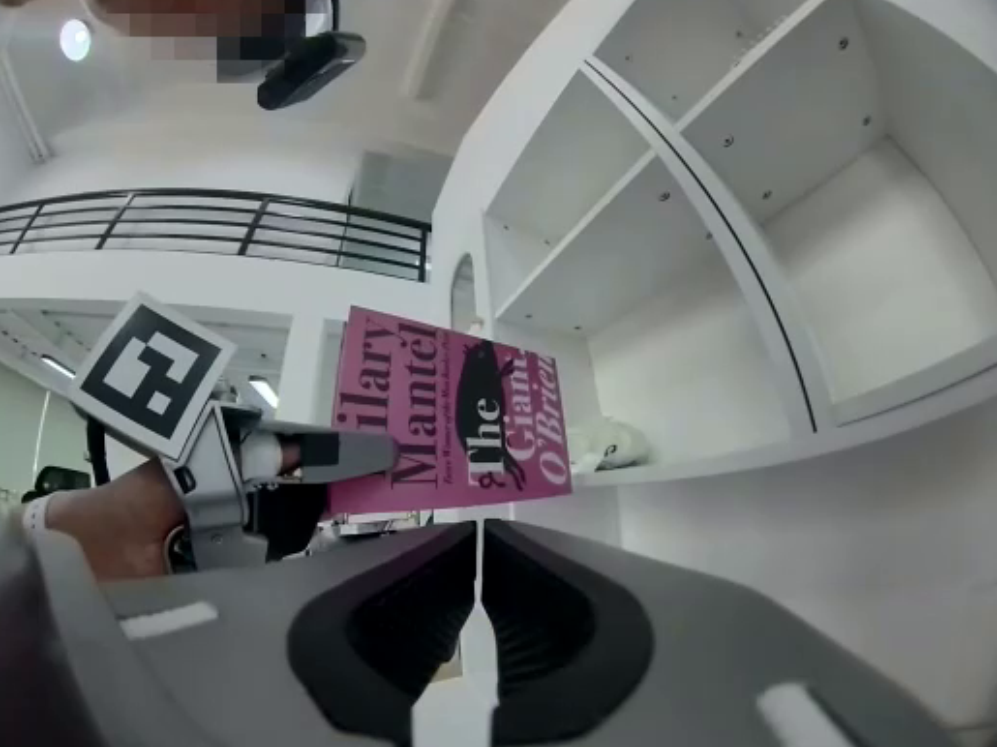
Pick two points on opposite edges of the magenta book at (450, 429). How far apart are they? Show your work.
Real size: about 15.5 cm
Endpoints: (450, 331), (450, 507)
Size in pixels = 507 - 331 = 176 px
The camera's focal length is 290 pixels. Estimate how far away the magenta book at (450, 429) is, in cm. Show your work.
Distance = focal length * real size / size in pixels = 290 * 15.5 / 176 = 25.5 cm
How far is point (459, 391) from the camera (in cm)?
25.8
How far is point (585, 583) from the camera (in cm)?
6.1
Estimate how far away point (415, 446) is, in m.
0.222
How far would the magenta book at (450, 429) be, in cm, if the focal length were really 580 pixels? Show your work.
Distance = focal length * real size / size in pixels = 580 * 15.5 / 176 = 51.1 cm
